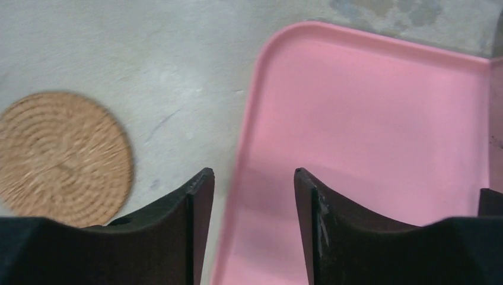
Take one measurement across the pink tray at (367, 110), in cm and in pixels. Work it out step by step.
Real size ≈ 16.8 cm
Opposite edges: (239, 148), (477, 196)
Size in the image = √((477 - 239)² + (196 - 148)²) = 243 px
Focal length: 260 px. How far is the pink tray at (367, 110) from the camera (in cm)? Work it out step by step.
Distance = focal length · real size / size in the image = 260 · 16.8 / 243 = 18.0 cm
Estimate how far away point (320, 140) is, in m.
0.17
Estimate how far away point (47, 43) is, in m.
0.17
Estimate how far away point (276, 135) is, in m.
0.17
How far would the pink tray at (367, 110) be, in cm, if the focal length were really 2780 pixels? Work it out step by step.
Distance = focal length · real size / size in the image = 2780 · 16.8 / 243 = 192.2 cm
